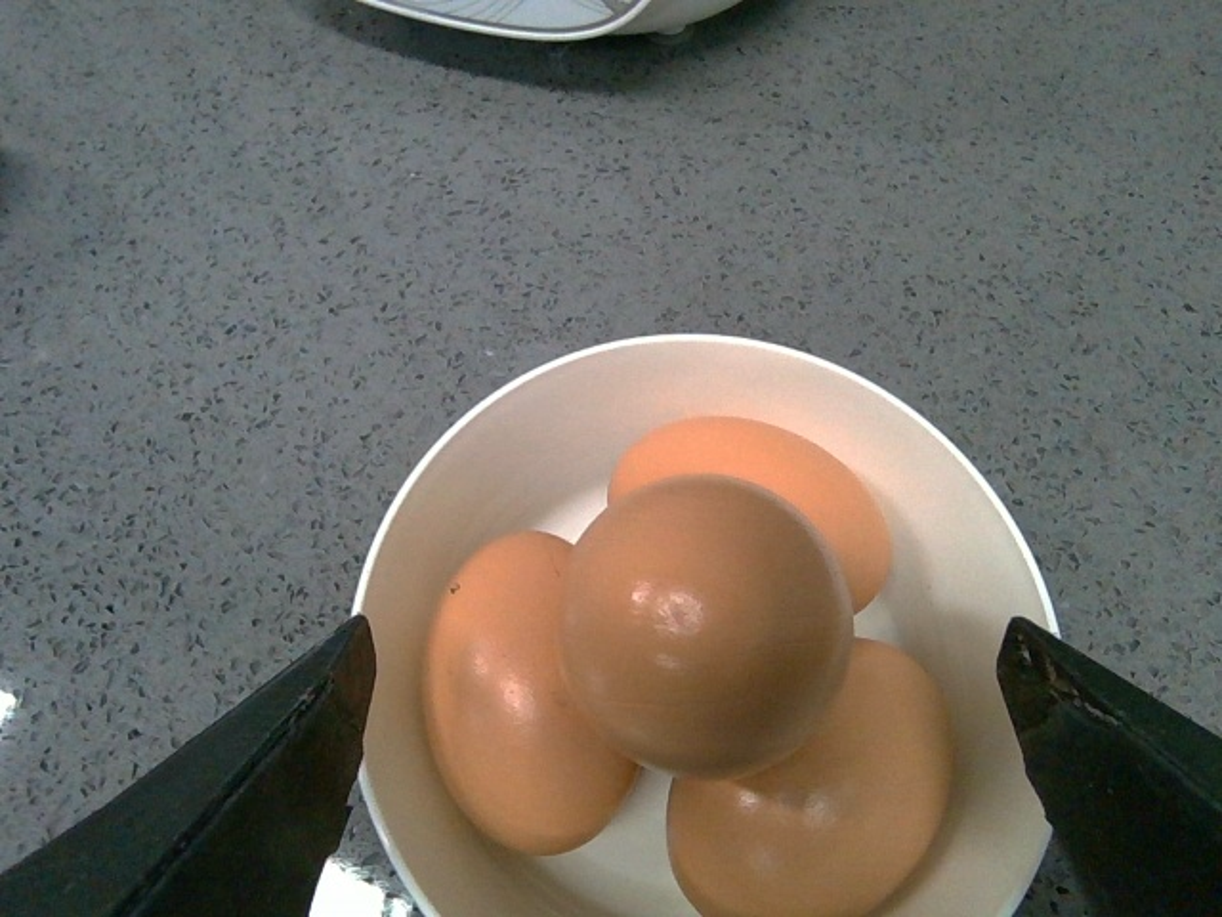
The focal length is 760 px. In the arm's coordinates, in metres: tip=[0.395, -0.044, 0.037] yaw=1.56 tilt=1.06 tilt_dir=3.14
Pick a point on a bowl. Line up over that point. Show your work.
Bowl: at (527, 459)
Spot straight below the gripper: (671, 639)
Gap right in the image ≈ -0.027 m
Gap up in the image ≈ 0.050 m
Image right, in the arm's axes = (cos(yaw), sin(yaw)) = (cos(1.56), sin(1.56)) = (0.011, 1.000)
Image up, in the arm's axes = (-sin(yaw), cos(yaw)) = (-1.000, 0.011)
Move = gap right × image right + gap up × image up = -0.027 × (0.011, 1.000) + 0.050 × (-1.000, 0.011) = (-0.050, -0.026) m
New position = tip + move = (0.395, -0.044) + (-0.050, -0.026) = (0.345, -0.070) m
Length of the move = √((-0.050)² + (-0.026)²) = 0.056 m
Lined up before the move (within 0.02 m)? 0.056 ≥ 0.02, so no
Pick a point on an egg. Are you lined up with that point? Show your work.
Egg: at (527, 768)
Spot straight below the gripper: (671, 639)
Gap right in the image ≈ -0.022 m
Gap up in the image ≈ -0.011 m
Image right, in the arm's axes = (cos(yaw), sin(yaw)) = (cos(1.56), sin(1.56)) = (0.011, 1.000)
Image up, in the arm's axes = (-sin(yaw), cos(yaw)) = (-1.000, 0.011)
Move = gap right × image right + gap up × image up = -0.022 × (0.011, 1.000) + (-0.011) × (-1.000, 0.011) = (0.011, -0.022) m
New position = tip + move = (0.395, -0.044) + (0.011, -0.022) = (0.406, -0.066) m
Length of the move = √(0.011² + (-0.022)²) = 0.025 m
Lined up (within 0.02 m)? 0.025 ≥ 0.02, so no
